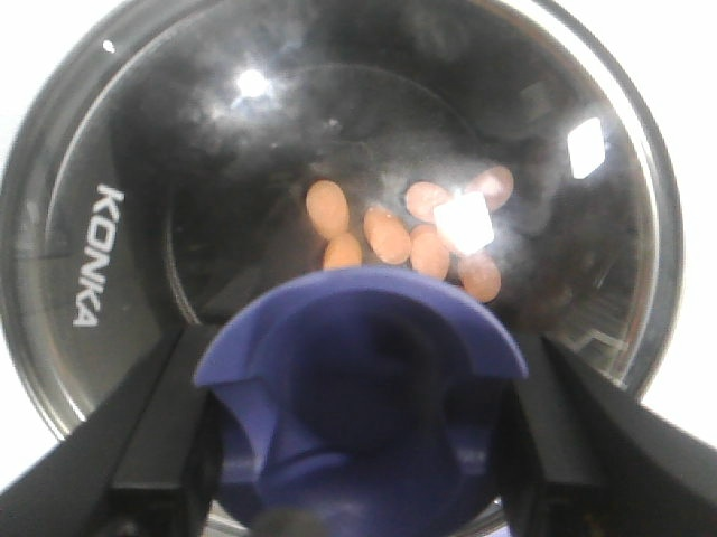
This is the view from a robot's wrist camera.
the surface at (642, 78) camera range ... 25 centimeters
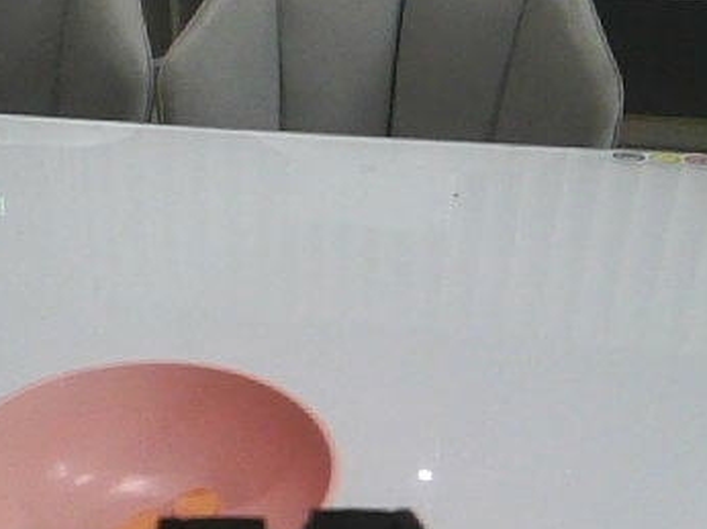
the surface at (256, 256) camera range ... 64 centimeters
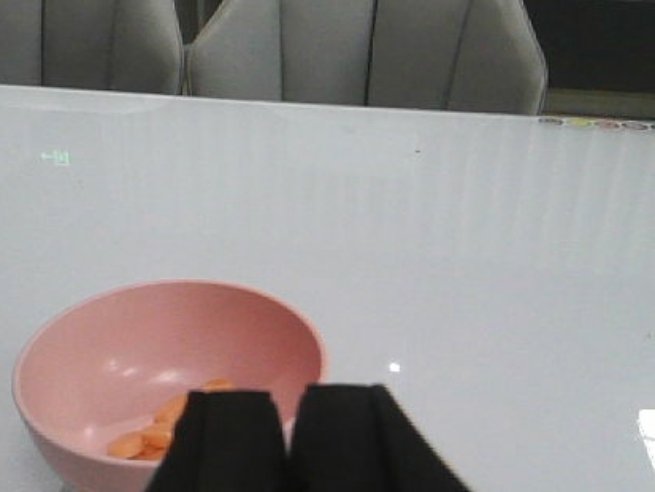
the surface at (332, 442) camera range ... 10 centimeters
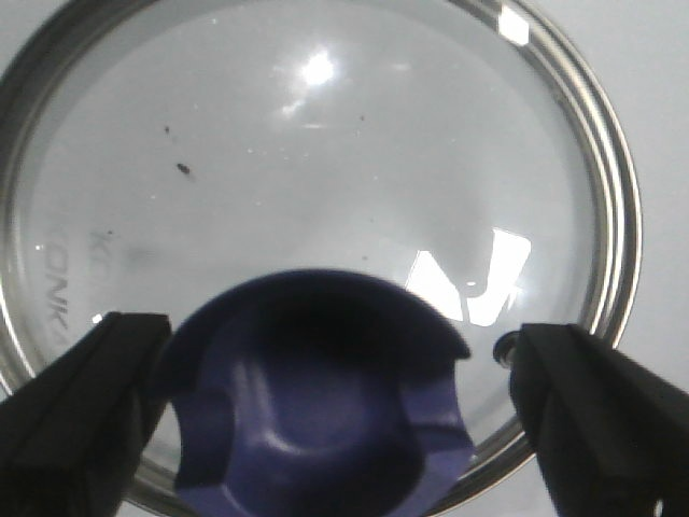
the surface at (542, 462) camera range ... 9 centimeters
